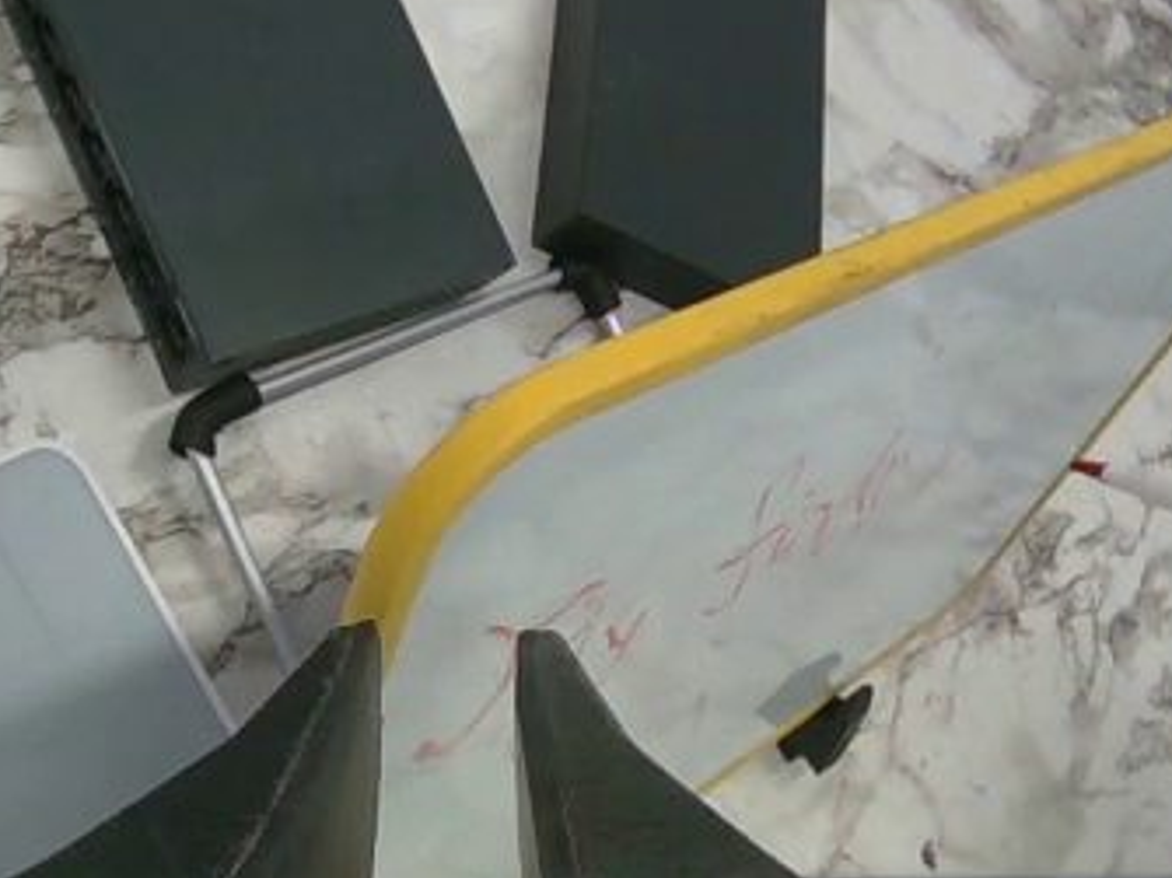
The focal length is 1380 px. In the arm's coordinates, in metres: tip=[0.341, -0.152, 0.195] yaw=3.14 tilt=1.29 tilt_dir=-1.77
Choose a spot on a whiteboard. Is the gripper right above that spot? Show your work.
Whiteboard: at (732, 522)
Going straight down, the gripper lands at: (29, 809)
Offset right in the image: about 0.070 m
Offset up in the image: about 0.037 m
Image right, in the arm's axes = (cos(yaw), sin(yaw)) = (cos(3.14), sin(3.14)) = (-1.000, 0.002)
Image up, in the arm's axes = (-sin(yaw), cos(yaw)) = (-0.002, -1.000)
Move = offset right * image right + offset up * image up = 0.070 * (-1.000, 0.002) + 0.037 * (-0.002, -1.000) = (-0.070, -0.037) m
Target = tip + move = (0.341, -0.152) + (-0.070, -0.037) = (0.271, -0.189) m
Distance to move = sqrt((-0.070)^2 + (-0.037)^2) = 0.079 m
Lined up (within 0.02 m)? 0.079 >= 0.02, so no
